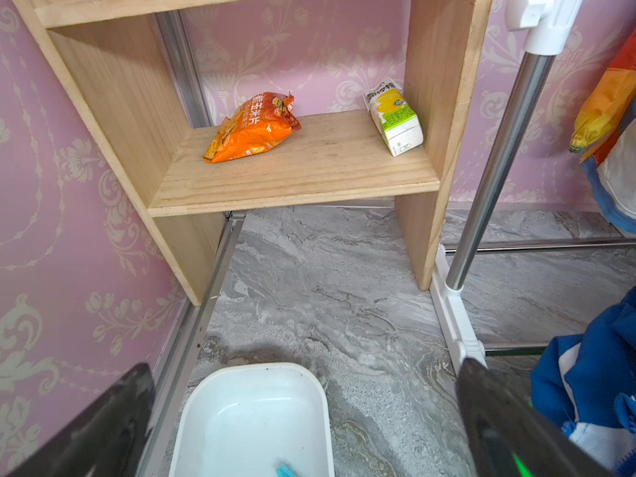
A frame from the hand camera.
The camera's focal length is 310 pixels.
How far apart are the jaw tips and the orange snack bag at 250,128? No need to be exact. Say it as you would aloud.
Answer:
thirty-seven centimetres
